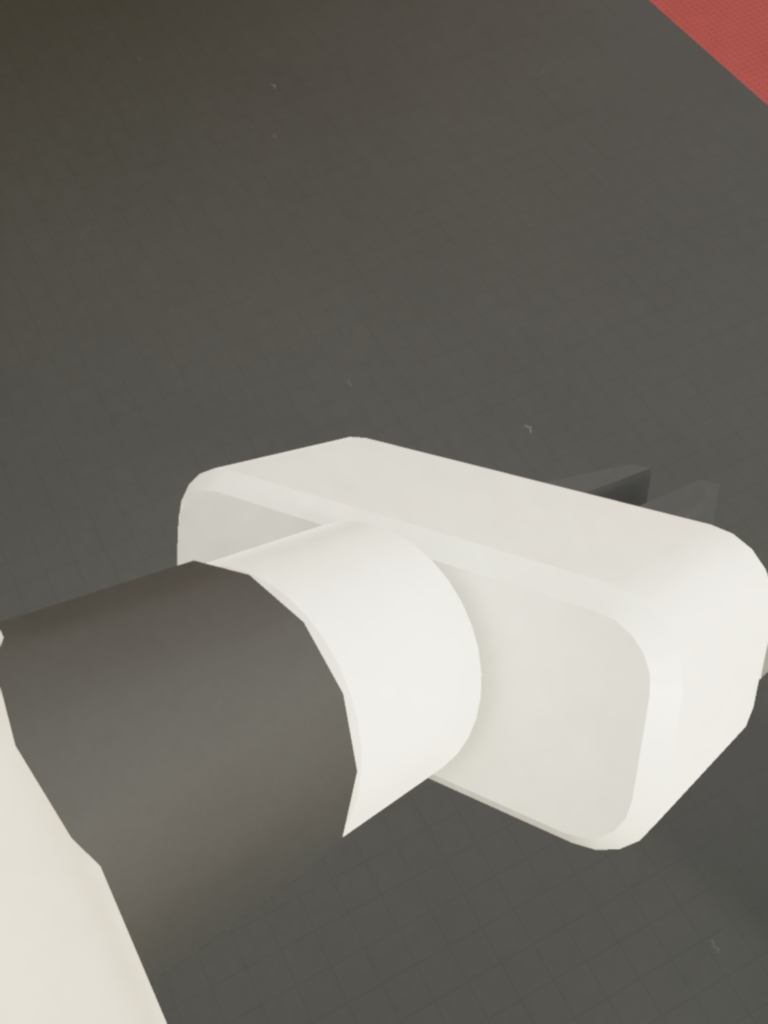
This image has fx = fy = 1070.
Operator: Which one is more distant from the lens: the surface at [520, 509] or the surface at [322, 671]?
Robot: the surface at [520, 509]
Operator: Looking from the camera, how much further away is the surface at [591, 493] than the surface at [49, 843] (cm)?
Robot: 17.6 centimetres
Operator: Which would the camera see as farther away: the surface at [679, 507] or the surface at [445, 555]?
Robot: the surface at [679, 507]
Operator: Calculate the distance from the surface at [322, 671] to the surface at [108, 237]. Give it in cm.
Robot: 44.3 centimetres
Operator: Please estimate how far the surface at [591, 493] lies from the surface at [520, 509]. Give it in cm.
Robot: 8.2 centimetres
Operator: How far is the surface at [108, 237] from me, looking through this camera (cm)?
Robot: 54.5 centimetres
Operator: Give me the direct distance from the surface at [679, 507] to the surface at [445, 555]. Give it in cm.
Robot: 11.0 centimetres
